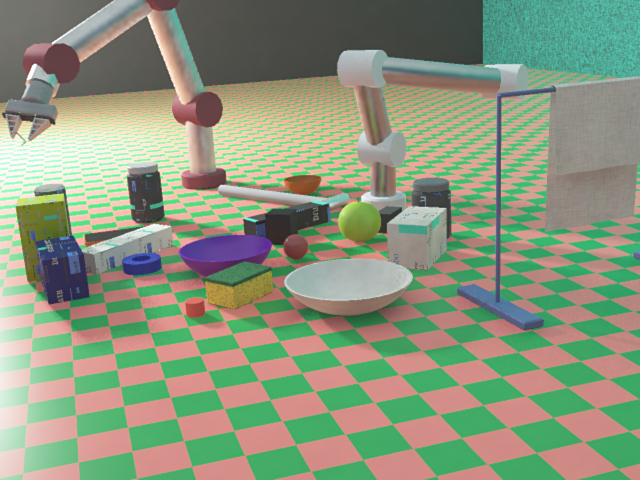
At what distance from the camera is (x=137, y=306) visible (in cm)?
119.9

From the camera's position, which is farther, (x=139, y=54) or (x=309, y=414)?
(x=139, y=54)

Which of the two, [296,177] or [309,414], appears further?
[296,177]

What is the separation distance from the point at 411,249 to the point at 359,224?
0.162 m

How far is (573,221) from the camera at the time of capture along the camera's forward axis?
3.720ft

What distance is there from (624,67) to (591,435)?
11.663 ft

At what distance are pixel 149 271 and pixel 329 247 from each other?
316mm

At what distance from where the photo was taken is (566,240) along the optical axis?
140.2 cm

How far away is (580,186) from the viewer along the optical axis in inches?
44.15

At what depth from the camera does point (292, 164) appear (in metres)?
2.226

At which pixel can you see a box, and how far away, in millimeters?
(417, 237), 1277 millimeters

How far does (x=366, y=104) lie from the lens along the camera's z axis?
1557 mm

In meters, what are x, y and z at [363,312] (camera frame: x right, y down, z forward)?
(0.059, 0.098, 1.097)

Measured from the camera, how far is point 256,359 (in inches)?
39.13

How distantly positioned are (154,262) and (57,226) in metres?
0.168

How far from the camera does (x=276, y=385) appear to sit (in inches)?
36.31

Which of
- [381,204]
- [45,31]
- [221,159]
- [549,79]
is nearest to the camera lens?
[381,204]

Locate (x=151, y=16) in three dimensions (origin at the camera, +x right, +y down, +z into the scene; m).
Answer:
(-0.380, -0.504, 1.831)
